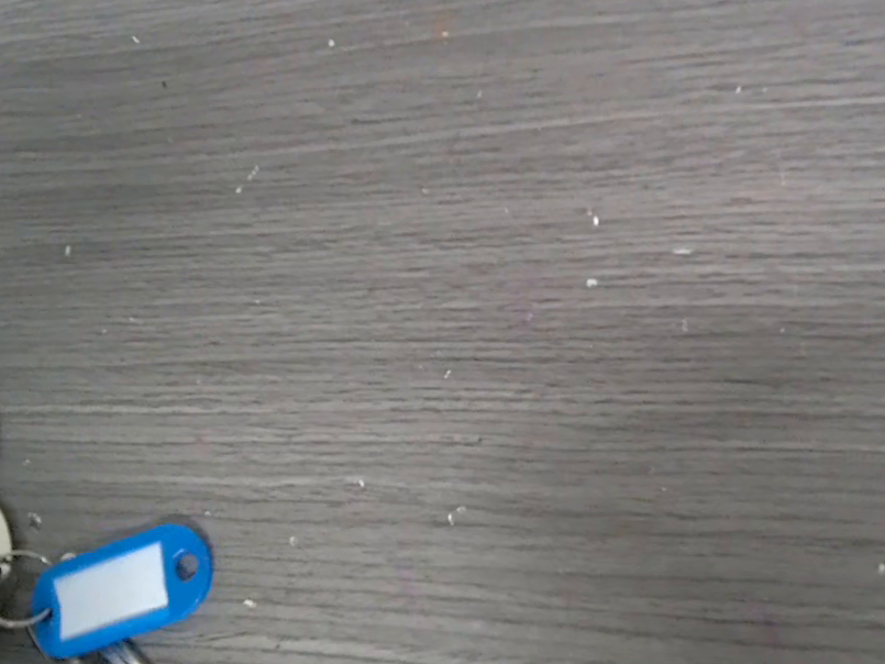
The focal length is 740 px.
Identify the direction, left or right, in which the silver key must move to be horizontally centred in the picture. right
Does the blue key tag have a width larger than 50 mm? No
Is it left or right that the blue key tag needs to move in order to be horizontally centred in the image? right
